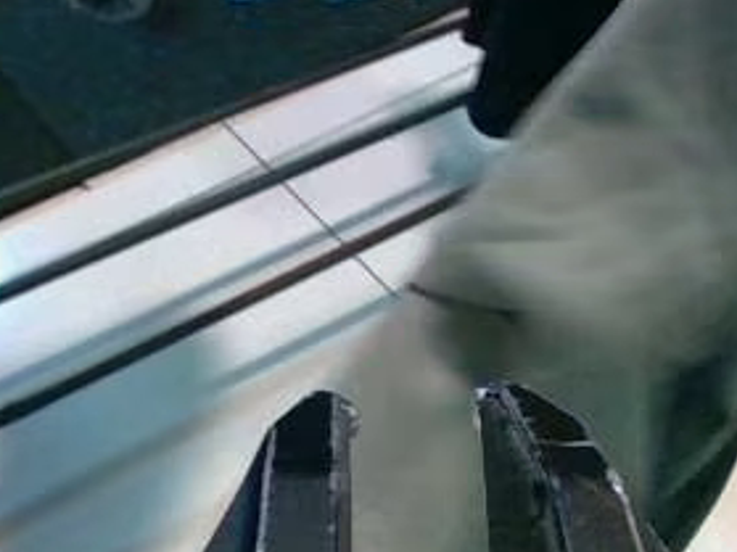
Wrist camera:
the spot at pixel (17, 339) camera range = 38.0 inches
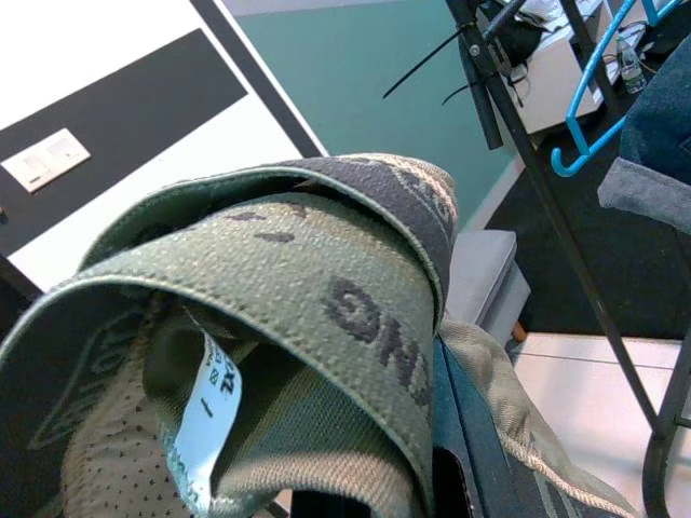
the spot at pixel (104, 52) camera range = 38.7 inches
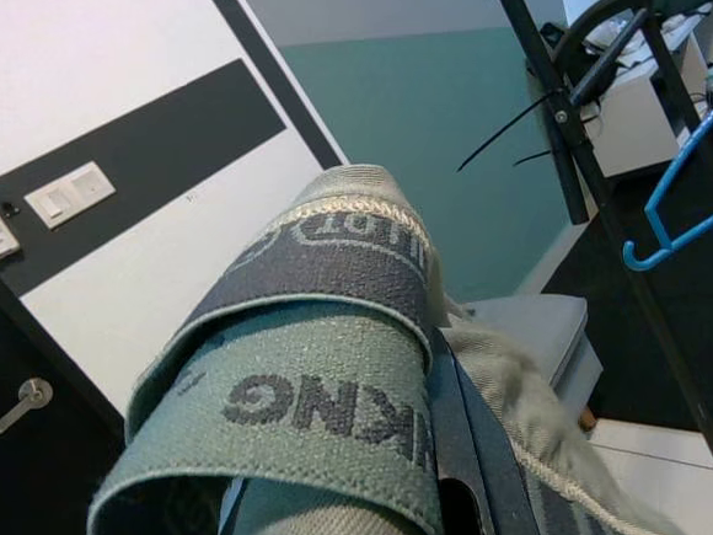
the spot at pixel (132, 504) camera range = 2.6 inches
